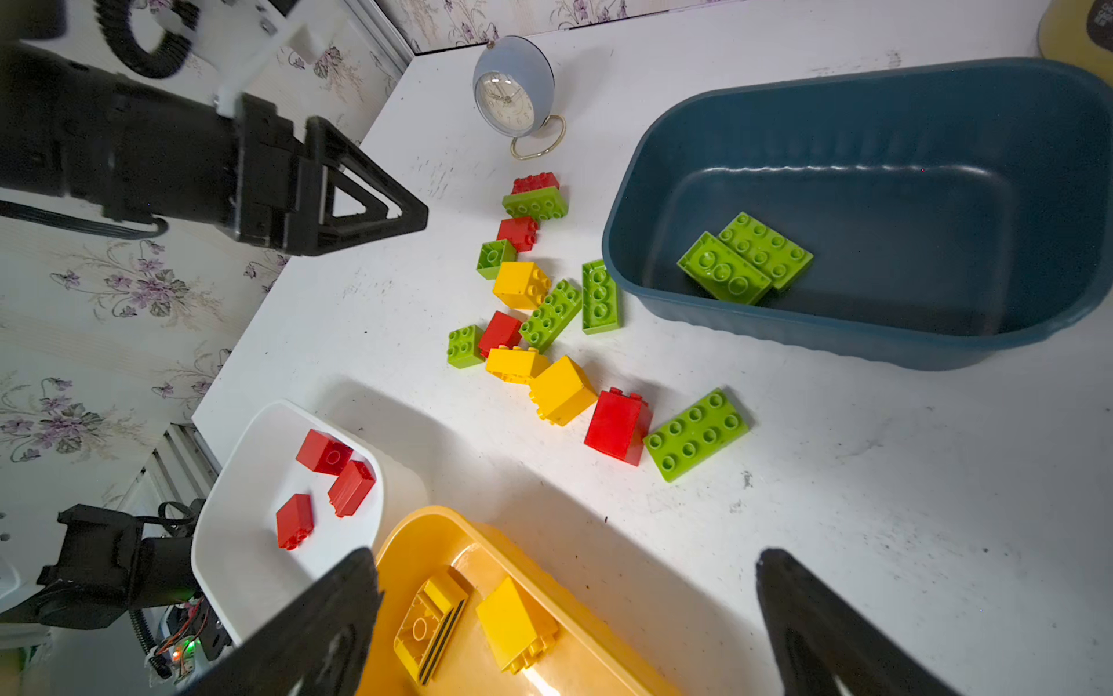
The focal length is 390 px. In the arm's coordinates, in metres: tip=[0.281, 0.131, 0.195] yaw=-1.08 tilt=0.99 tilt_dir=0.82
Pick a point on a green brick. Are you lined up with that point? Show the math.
Green brick: at (709, 426)
Spot straight below the gripper: (691, 553)
Error right in the image ≈ 0.024 m
Error up in the image ≈ 0.070 m
Image right, in the arm's axes = (cos(yaw), sin(yaw)) = (cos(-1.08), sin(-1.08)) = (0.471, -0.882)
Image up, in the arm's axes = (-sin(yaw), cos(yaw)) = (0.882, 0.471)
Move = error right × image right + error up × image up = 0.024 × (0.471, -0.882) + 0.070 × (0.882, 0.471) = (0.073, 0.012) m
Target = tip + move = (0.281, 0.131) + (0.073, 0.012) = (0.354, 0.143) m
Distance to move = √(0.073² + 0.012²) = 0.074 m
Lined up (within 0.02 m)? 0.074 ≥ 0.02, so no
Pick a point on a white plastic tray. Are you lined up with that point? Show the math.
White plastic tray: at (253, 576)
Spot straight below the gripper: (691, 553)
Error right in the image ≈ -0.413 m
Error up in the image ≈ -0.021 m
Image right, in the arm's axes = (cos(yaw), sin(yaw)) = (cos(-1.08), sin(-1.08)) = (0.471, -0.882)
Image up, in the arm's axes = (-sin(yaw), cos(yaw)) = (0.882, 0.471)
Move = error right × image right + error up × image up = -0.413 × (0.471, -0.882) + (-0.021) × (0.882, 0.471) = (-0.213, 0.354) m
Target = tip + move = (0.281, 0.131) + (-0.213, 0.354) = (0.068, 0.485) m
Distance to move = √((-0.213)² + 0.354²) = 0.413 m
Lined up (within 0.02 m)? 0.413 ≥ 0.02, so no
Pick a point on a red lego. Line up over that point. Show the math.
Red lego: at (624, 414)
Spot straight below the gripper: (691, 553)
Error right in the image ≈ -0.028 m
Error up in the image ≈ 0.079 m
Image right, in the arm's axes = (cos(yaw), sin(yaw)) = (cos(-1.08), sin(-1.08)) = (0.471, -0.882)
Image up, in the arm's axes = (-sin(yaw), cos(yaw)) = (0.882, 0.471)
Move = error right × image right + error up × image up = -0.028 × (0.471, -0.882) + 0.079 × (0.882, 0.471) = (0.056, 0.062) m
Target = tip + move = (0.281, 0.131) + (0.056, 0.062) = (0.337, 0.193) m
Distance to move = √(0.056² + 0.062²) = 0.084 m
Lined up before moving (within 0.02 m)? 0.084 ≥ 0.02, so no
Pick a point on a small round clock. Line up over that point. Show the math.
Small round clock: at (512, 78)
Spot straight below the gripper: (691, 553)
Error right in the image ≈ -0.107 m
Error up in the image ≈ 0.406 m
Image right, in the arm's axes = (cos(yaw), sin(yaw)) = (cos(-1.08), sin(-1.08)) = (0.471, -0.882)
Image up, in the arm's axes = (-sin(yaw), cos(yaw)) = (0.882, 0.471)
Move = error right × image right + error up × image up = -0.107 × (0.471, -0.882) + 0.406 × (0.882, 0.471) = (0.308, 0.286) m
Target = tip + move = (0.281, 0.131) + (0.308, 0.286) = (0.589, 0.417) m
Distance to move = √(0.308² + 0.286²) = 0.420 m
Lined up before moving (within 0.02 m)? 0.420 ≥ 0.02, so no
